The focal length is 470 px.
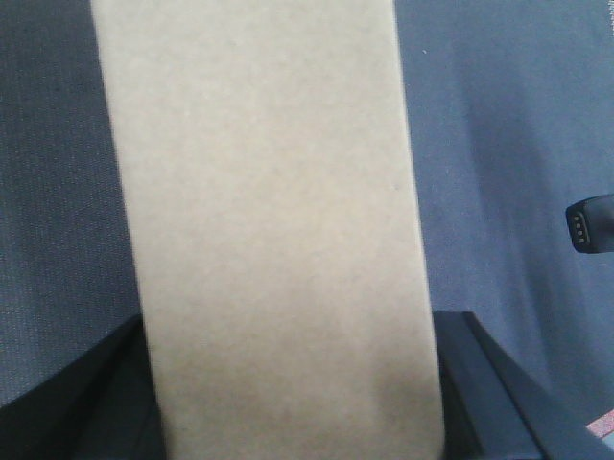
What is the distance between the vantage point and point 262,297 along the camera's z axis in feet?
0.253

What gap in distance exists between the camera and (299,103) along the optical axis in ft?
0.254

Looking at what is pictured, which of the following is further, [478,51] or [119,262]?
[478,51]

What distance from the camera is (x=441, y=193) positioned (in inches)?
17.60

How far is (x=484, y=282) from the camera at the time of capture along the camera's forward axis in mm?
460

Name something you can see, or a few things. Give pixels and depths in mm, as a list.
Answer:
- package [269,220]: 77 mm

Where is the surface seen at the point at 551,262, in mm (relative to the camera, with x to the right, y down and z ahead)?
(278, 56, 517)

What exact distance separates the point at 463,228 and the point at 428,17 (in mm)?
210

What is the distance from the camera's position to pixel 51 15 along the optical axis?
0.970ft

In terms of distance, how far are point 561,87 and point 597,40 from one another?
12.8cm

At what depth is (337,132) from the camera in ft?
0.256

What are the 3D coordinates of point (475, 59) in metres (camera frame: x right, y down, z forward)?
(0.189, -0.157, 0.497)

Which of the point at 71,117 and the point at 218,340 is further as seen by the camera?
the point at 71,117

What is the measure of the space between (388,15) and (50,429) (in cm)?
7.8

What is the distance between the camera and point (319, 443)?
7.7 cm

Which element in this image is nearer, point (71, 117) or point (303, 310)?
point (303, 310)

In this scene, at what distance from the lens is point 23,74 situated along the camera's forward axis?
0.283 metres

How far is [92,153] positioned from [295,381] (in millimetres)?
260
